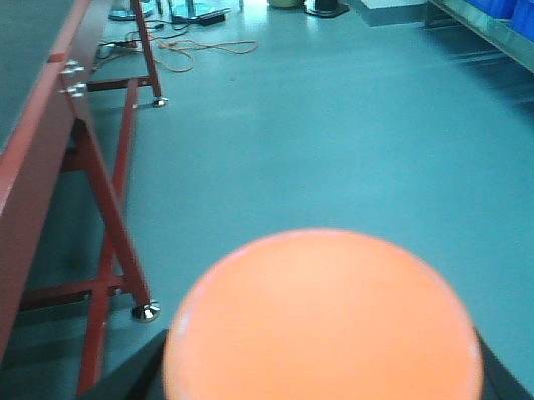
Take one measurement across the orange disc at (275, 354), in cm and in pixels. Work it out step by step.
True size ≈ 5.2 cm
Endpoints: (164, 354), (481, 354)
Size in the image = 481 - 164 = 317 px
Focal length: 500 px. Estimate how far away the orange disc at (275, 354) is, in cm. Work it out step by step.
Distance = focal length · true size / size in the image = 500 · 5.2 / 317 = 8.2 cm
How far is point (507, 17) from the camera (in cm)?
223.9
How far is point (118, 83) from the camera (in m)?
2.31
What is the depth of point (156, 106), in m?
2.41
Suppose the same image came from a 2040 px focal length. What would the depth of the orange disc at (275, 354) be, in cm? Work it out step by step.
Distance = focal length · true size / size in the image = 2040 · 5.2 / 317 = 33.5 cm
